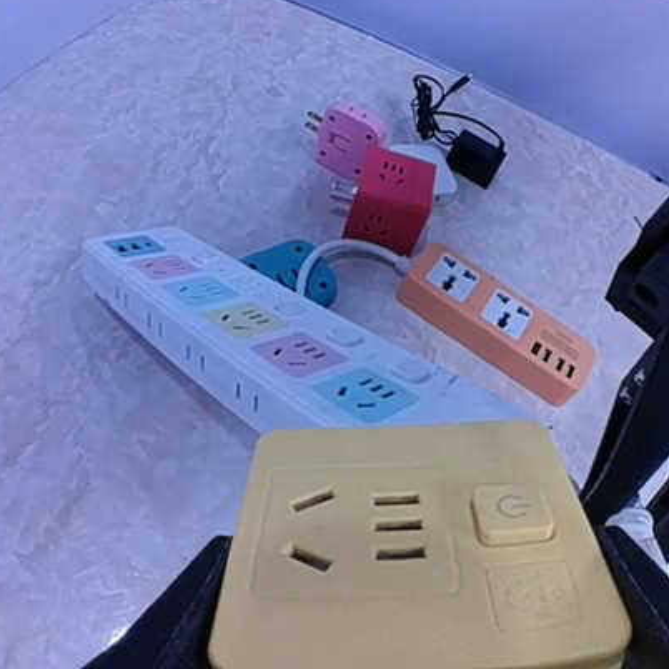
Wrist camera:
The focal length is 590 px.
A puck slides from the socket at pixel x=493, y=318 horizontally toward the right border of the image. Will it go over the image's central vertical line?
no
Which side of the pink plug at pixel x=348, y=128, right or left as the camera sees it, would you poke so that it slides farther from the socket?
right
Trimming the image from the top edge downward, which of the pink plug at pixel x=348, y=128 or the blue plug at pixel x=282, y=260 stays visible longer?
the blue plug
